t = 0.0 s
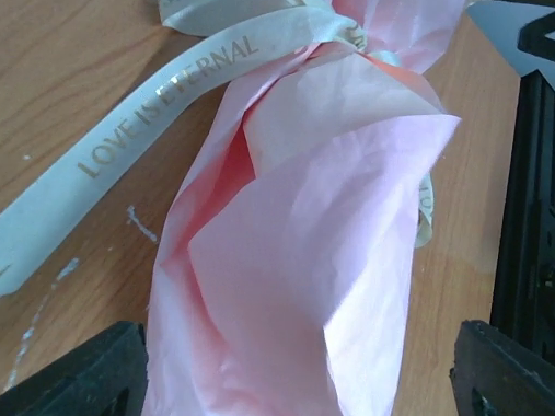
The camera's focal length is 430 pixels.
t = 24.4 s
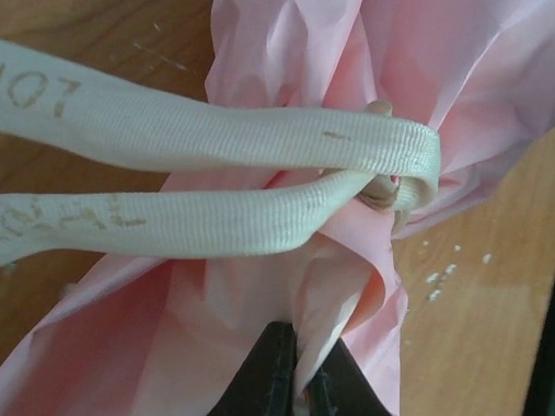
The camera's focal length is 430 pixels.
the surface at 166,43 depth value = 169 millimeters.
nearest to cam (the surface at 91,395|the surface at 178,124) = The surface at 178,124.
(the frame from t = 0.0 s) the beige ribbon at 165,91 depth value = 209 millimeters.
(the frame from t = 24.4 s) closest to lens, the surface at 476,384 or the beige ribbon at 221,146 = The beige ribbon at 221,146.
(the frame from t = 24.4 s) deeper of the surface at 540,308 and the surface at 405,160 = The surface at 540,308.
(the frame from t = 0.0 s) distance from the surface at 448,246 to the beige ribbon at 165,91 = 227 millimeters.
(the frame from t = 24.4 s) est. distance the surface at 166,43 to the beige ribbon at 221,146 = 107 millimeters.
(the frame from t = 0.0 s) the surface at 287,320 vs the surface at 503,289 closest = The surface at 287,320.
